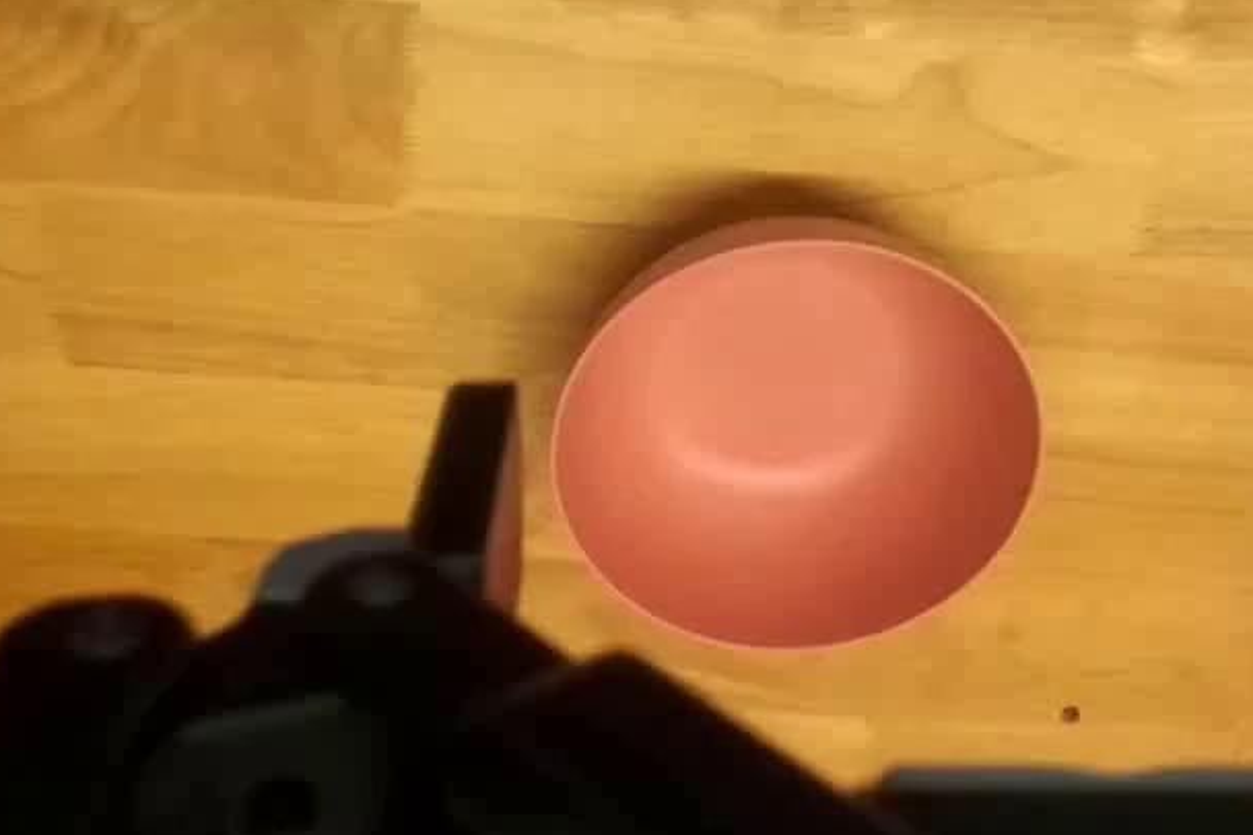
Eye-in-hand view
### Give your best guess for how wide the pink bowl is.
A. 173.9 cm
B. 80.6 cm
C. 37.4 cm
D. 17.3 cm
D

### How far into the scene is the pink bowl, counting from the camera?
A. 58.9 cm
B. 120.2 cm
A

